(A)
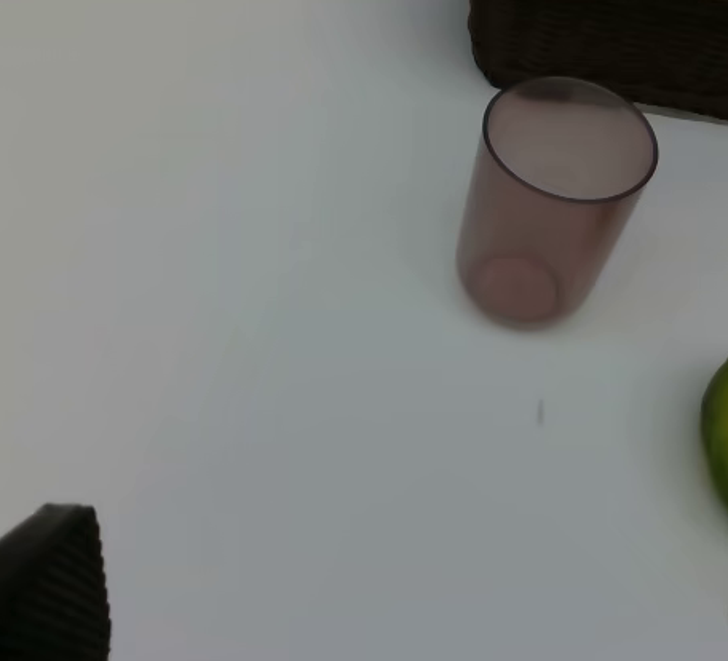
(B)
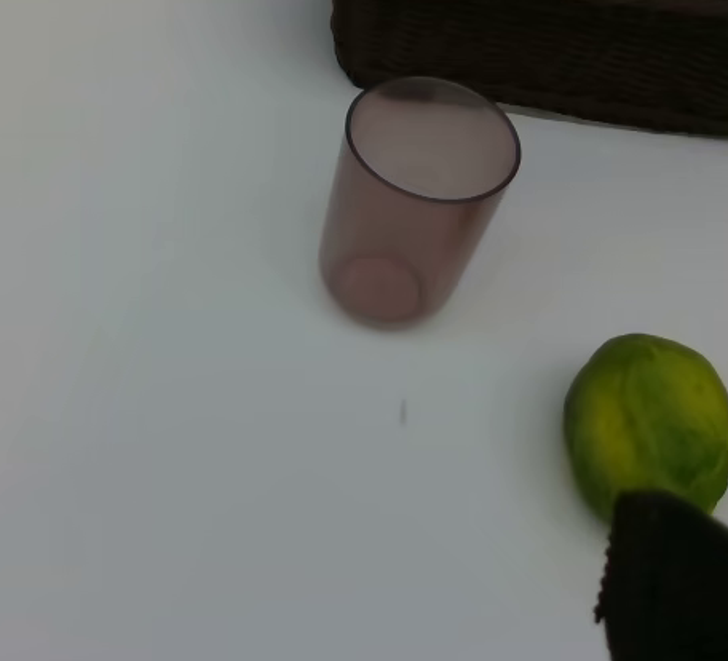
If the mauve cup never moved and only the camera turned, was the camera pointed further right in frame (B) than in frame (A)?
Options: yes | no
yes

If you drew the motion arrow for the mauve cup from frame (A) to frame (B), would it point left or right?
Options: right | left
left

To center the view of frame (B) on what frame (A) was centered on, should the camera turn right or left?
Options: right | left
left

